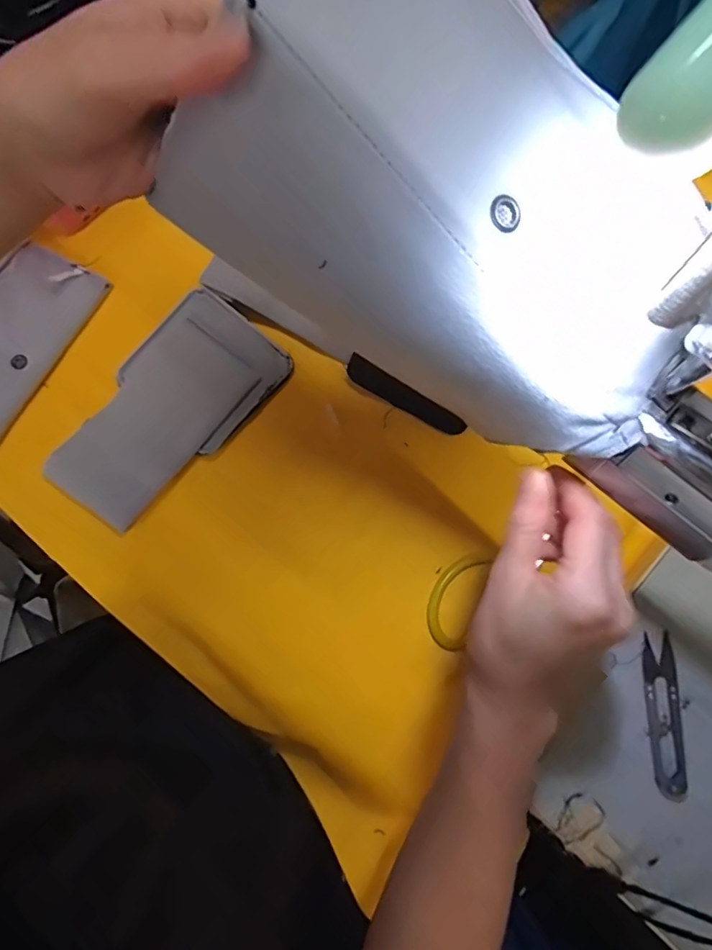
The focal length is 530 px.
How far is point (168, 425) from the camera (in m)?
0.490
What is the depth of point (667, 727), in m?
0.372
